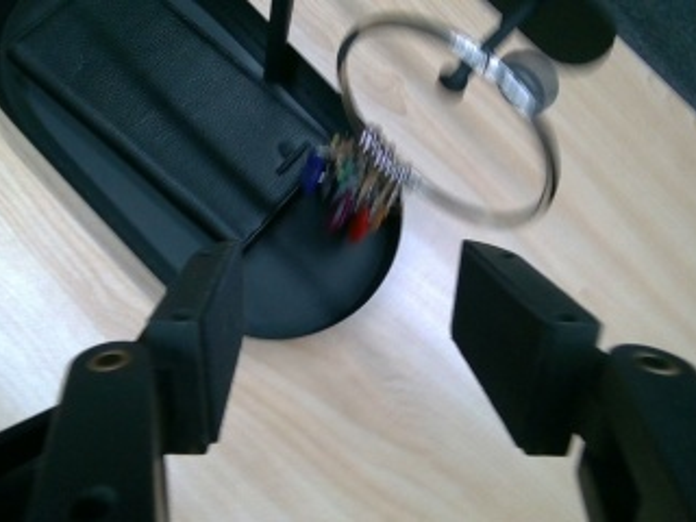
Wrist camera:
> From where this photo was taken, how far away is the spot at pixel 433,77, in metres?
0.339 metres
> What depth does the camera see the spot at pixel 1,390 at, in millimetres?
253 millimetres
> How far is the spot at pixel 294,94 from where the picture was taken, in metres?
0.309 metres
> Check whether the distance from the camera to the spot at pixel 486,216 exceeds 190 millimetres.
yes
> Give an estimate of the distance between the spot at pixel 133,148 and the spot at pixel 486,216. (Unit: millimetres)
232 millimetres
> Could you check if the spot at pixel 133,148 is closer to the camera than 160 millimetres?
no
